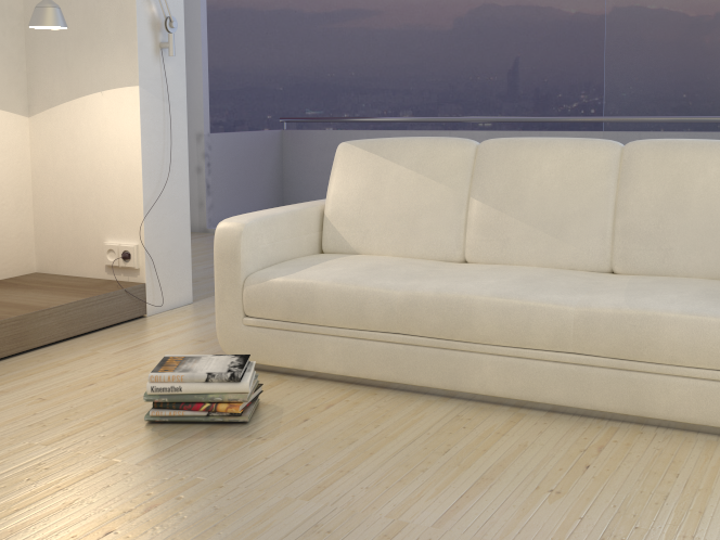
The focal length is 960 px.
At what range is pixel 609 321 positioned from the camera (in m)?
2.97

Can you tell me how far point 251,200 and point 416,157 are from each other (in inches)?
170

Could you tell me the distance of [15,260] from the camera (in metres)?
4.76

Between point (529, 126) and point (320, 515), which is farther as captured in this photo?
point (529, 126)

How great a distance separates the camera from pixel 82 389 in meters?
3.44

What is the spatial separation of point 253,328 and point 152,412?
2.15ft

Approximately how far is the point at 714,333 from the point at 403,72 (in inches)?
341

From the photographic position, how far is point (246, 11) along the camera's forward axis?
10610 millimetres

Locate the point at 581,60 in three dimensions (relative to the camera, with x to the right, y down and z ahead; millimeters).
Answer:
(2696, -2549, 11543)

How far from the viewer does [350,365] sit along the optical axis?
3.43m

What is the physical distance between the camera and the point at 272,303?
11.6 feet

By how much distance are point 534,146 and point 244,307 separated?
1265mm

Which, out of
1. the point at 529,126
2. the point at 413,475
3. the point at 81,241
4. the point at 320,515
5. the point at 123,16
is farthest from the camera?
the point at 529,126

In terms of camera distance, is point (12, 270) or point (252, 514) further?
point (12, 270)

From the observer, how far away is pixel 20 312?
12.9ft

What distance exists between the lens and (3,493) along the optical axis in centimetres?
254

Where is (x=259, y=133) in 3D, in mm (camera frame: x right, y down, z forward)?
(-849, -1153, 8093)

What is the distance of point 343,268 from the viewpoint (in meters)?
3.59

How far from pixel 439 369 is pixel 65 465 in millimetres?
1238

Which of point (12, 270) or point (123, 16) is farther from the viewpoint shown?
point (12, 270)

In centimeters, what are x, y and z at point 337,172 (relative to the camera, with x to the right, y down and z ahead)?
(-9, -41, 406)

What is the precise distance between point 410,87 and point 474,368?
8313 mm

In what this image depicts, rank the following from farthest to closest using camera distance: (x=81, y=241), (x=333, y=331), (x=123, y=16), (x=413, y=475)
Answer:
(x=81, y=241)
(x=123, y=16)
(x=333, y=331)
(x=413, y=475)
